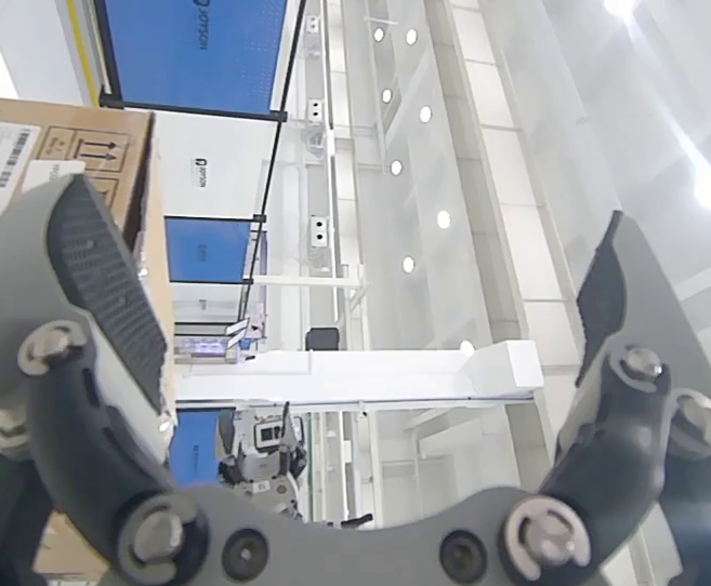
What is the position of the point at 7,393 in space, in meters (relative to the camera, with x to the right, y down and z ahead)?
(-0.052, 0.015, 0.079)

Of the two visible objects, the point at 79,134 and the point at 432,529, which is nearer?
the point at 432,529

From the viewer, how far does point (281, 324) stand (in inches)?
277.02

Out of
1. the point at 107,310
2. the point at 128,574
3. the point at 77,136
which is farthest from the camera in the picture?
the point at 77,136

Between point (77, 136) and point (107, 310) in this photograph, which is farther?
point (77, 136)

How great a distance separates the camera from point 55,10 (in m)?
2.177

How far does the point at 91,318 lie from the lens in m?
0.084

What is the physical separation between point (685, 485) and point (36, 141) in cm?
34.3

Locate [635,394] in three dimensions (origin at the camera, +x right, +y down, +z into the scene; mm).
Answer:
(41, 15, 79)

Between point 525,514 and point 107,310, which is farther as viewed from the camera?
point 107,310

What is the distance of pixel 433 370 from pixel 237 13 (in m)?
4.102

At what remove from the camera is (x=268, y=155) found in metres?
3.818

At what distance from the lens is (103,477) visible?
0.234ft

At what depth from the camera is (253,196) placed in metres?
4.315

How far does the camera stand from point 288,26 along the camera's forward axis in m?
2.734

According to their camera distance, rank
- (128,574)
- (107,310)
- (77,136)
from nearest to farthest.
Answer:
1. (128,574)
2. (107,310)
3. (77,136)

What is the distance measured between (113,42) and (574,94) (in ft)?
15.019

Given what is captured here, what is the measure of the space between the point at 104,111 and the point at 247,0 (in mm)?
2641

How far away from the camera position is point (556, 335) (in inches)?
211.23

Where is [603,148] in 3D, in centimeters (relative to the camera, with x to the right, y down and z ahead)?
(254.2, -145.7, 509.9)

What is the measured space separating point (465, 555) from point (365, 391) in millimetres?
5743

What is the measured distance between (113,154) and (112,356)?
0.259 m

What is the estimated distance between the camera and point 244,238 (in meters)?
4.726
